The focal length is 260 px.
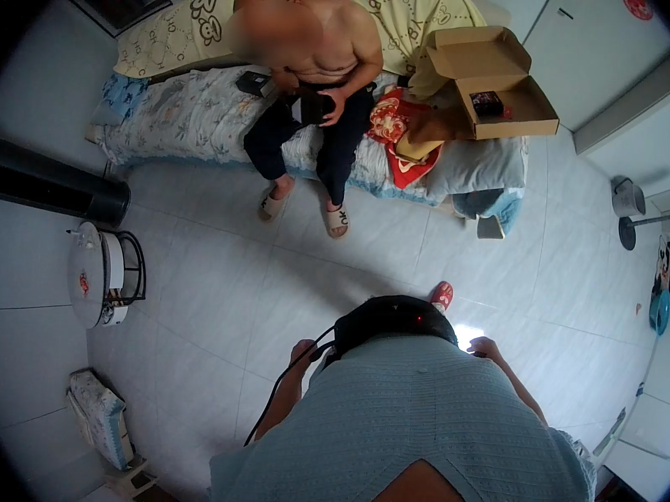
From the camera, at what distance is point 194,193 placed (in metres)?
1.539

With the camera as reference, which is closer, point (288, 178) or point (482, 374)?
point (482, 374)

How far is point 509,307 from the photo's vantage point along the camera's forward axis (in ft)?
4.018

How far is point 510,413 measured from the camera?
18.6 centimetres

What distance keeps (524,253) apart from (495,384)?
138.0cm

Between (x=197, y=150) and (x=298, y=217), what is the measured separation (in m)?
0.731

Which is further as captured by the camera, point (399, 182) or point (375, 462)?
point (399, 182)

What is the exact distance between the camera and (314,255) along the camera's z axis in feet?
4.664

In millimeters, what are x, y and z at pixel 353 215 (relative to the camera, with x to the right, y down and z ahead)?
(99, -188, 1366)

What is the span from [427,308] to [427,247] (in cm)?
87.9

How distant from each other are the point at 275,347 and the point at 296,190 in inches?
36.20

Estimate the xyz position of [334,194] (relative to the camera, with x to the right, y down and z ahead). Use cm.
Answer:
(-0.4, -25.0, 112.8)

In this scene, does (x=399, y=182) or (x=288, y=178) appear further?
(x=288, y=178)

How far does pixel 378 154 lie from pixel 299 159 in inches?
14.43

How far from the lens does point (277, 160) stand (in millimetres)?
1115

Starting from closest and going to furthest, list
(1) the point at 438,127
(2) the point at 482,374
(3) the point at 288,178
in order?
(2) the point at 482,374 < (1) the point at 438,127 < (3) the point at 288,178

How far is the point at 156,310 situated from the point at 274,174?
1377mm

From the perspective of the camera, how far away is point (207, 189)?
59.70 inches

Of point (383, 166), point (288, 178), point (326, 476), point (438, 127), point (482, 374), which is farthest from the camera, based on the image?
point (288, 178)

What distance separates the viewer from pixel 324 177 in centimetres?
105.2

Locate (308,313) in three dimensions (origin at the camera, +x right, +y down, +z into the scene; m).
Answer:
(-0.149, 0.349, 1.413)

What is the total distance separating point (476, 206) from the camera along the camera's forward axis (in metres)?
0.906

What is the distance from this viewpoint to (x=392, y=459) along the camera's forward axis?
0.170 metres
